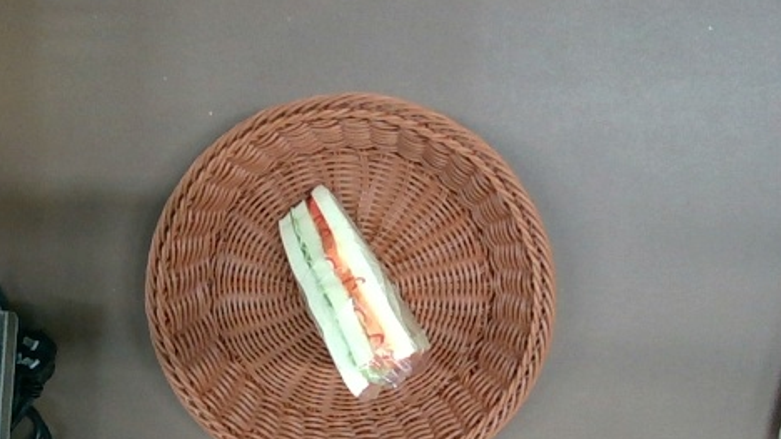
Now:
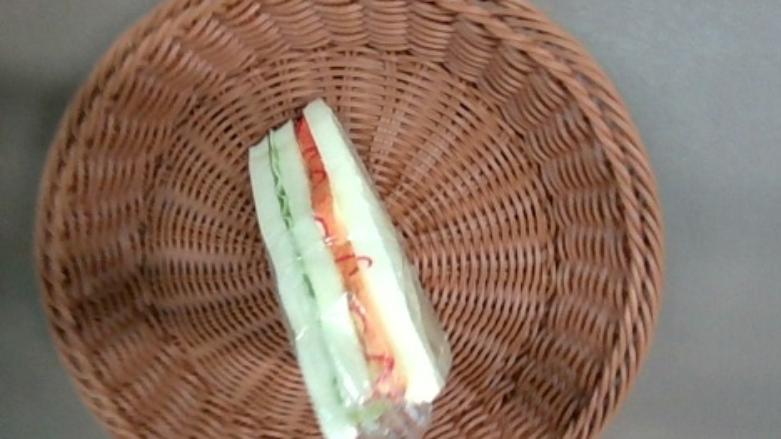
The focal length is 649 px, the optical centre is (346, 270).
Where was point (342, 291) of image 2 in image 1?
[348, 299]
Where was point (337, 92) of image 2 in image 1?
[331, 178]
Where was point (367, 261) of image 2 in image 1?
[362, 280]
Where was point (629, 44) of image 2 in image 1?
[516, 125]
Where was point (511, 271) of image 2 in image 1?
[461, 282]
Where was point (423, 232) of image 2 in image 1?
[398, 262]
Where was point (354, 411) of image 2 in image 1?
[364, 369]
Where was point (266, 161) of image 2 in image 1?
[290, 227]
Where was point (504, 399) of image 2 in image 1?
[471, 373]
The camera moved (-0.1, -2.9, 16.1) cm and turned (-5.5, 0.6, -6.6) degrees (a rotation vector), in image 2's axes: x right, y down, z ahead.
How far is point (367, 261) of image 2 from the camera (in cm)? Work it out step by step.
Same point in image 1: (362, 280)
Lens distortion: small
Corrected for the turn = (362, 280) rotated by (5.5, -0.6, 6.6) degrees = (358, 219)
Parallax in y = 219 - 261 = -42 px
Pixels from centre = 219 - 270 = -51 px
Depth = (focal length · move down - pixels from centre · move ahead) / parallax = (649 · (-2.9) - (-51) · 16.1) / (-42) = (-1882.1 - (-821.1)) / (-42) = -1061 / (-42) = 25.3 cm
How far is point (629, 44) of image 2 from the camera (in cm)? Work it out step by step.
Same point in image 1: (516, 125)
Lens distortion: small
Corrected for the turn = (516, 125) rotated by (5.5, -0.6, 6.6) degrees = (532, 79)
Parallax in x = 532 - 629 = -97 px
Pixels from centre = 532 - 346 = 186 px
Depth = (focal length · move right - pixels from centre · move ahead) / parallax = (649 · (-0.1) - 186 · 16.1) / (-97) = (-64.9 - 2994.6) / (-97) = -3059.5 / (-97) = 31.5 cm
